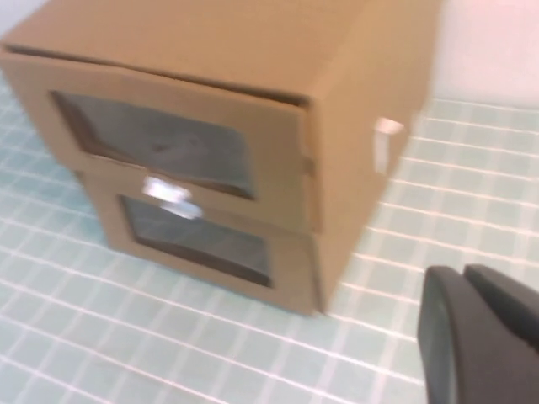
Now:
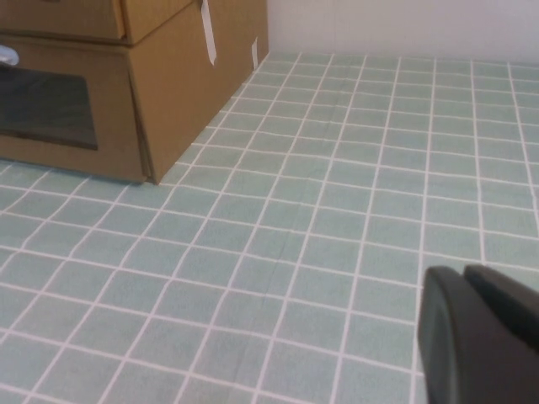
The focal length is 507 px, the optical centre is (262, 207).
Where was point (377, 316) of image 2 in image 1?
out of view
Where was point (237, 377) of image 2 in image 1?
out of view
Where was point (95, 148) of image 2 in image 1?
[270, 286]
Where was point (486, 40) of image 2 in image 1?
out of view
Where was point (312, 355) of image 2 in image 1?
out of view
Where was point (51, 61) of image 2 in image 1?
[236, 227]
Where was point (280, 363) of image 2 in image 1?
out of view
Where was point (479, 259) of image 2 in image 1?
out of view
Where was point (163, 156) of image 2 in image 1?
[334, 290]
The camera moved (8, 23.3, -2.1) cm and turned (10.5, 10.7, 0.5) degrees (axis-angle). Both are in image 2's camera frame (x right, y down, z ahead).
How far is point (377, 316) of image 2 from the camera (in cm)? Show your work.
Match in image 1: out of view, so can't triangulate
Depth ≈ 38.1 cm
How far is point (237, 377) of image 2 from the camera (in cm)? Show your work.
Match in image 1: out of view, so can't triangulate
Depth ≈ 34.4 cm
